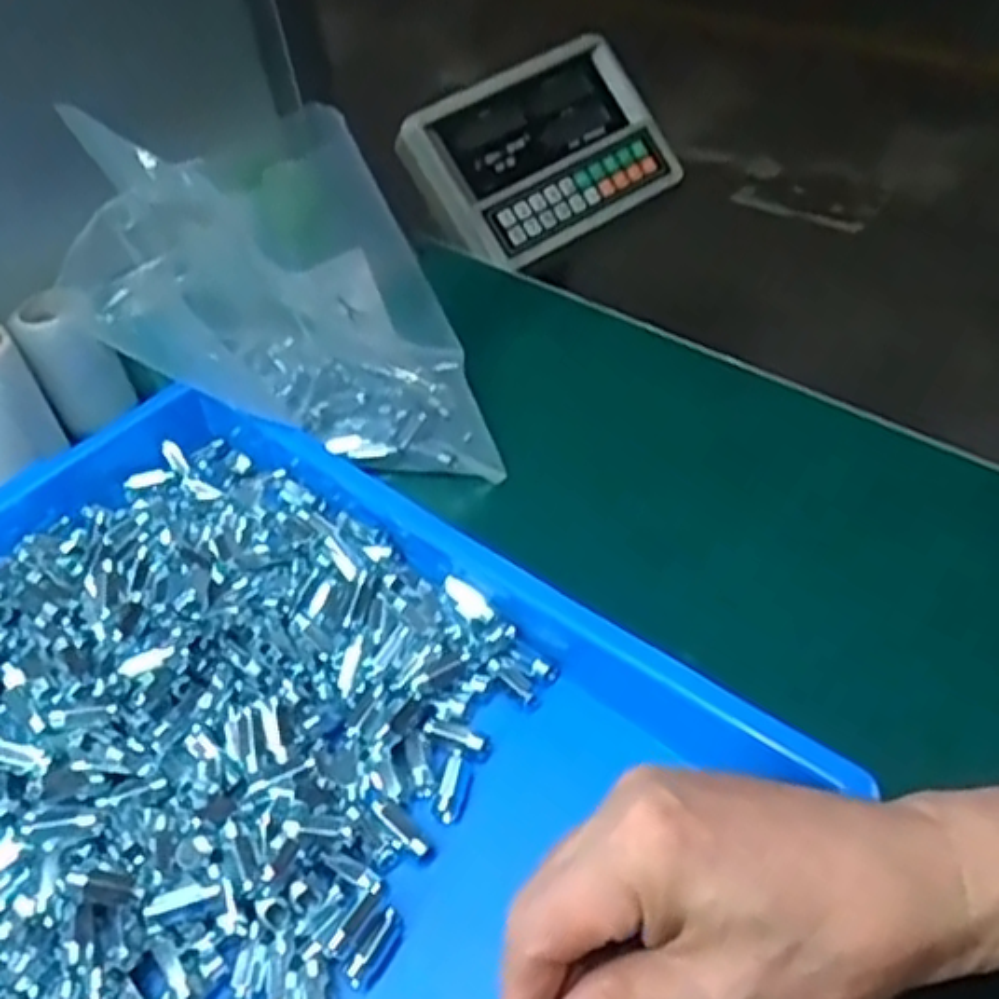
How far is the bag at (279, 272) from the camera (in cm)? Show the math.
Opposite edges: (57, 105), (503, 479)
Physical size ≈ 30.6 cm
Apparent size = √((503 - 57)² + (479 - 105)²) = 582 px
Focal length ≈ 1040 px
Depth = focal length · physical size / apparent size = 1040 · 30.6 / 582 = 54.7 cm
